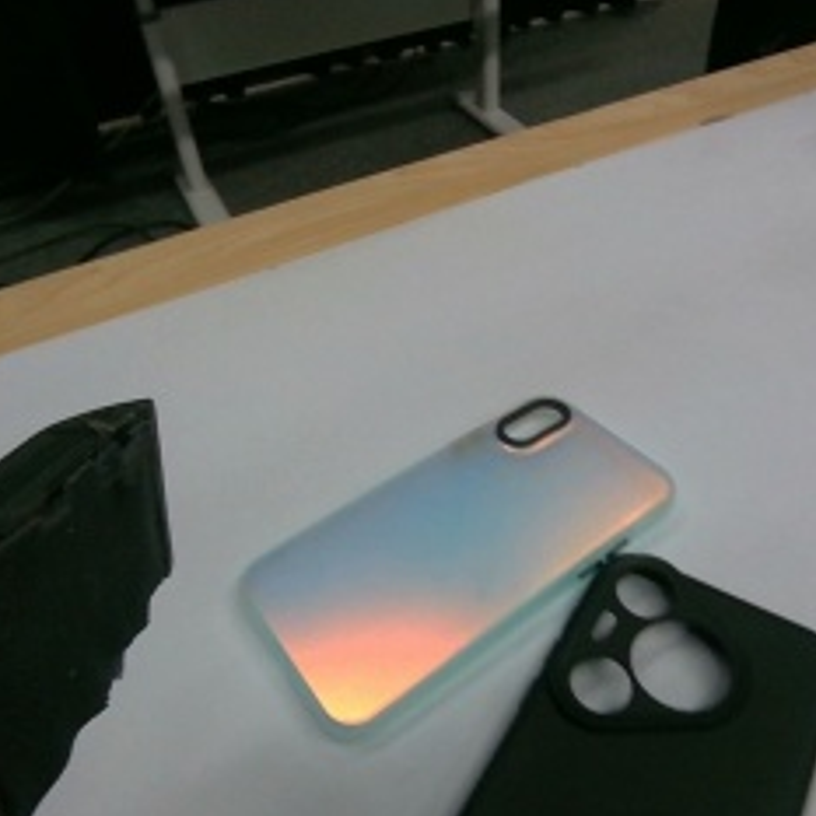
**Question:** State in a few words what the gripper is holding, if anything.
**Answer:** Nothing visible

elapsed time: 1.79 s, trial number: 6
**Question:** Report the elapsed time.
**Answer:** 1.79 s

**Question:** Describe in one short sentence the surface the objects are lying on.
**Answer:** They are on a white tabletop with a light wooden edge.

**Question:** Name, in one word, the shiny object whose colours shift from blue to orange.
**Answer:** Case

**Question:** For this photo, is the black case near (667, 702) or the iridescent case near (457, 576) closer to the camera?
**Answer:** The black case.

